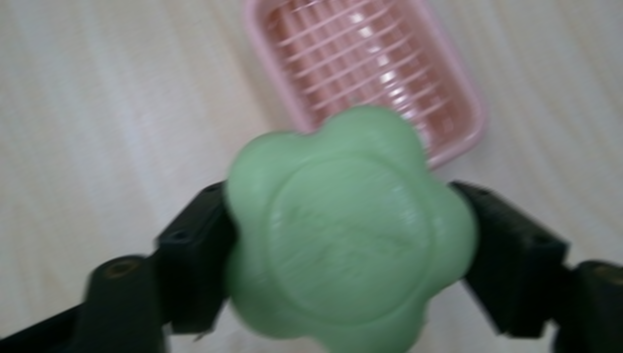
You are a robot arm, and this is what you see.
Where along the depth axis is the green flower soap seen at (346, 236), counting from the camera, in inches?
about 2.7 inches

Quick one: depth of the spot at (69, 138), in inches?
about 7.4 inches

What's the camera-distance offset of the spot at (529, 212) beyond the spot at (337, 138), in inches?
about 4.1 inches

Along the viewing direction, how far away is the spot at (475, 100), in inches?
about 6.0 inches

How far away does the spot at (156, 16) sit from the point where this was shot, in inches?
about 7.6 inches

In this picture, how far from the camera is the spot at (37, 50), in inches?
about 7.5 inches

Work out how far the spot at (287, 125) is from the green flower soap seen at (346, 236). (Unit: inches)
about 4.9 inches

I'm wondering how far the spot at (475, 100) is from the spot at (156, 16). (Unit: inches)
about 7.3 inches

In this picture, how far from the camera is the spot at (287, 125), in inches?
about 7.2 inches

